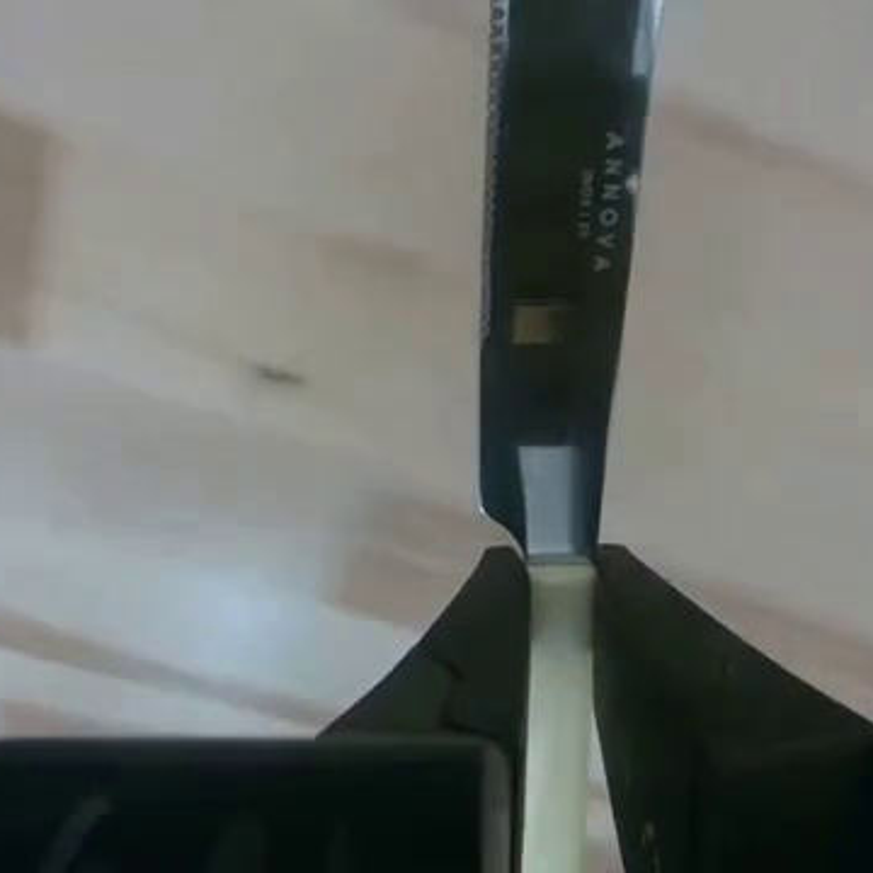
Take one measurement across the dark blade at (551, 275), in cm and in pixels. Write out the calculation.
Physical size ≈ 1.4 cm
Edges: (485, 273), (625, 278)
Apparent size = √((625 - 485)² + (278 - 273)²) = 140 px
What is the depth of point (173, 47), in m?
0.136
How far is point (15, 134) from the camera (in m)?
0.144
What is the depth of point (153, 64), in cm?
13.7
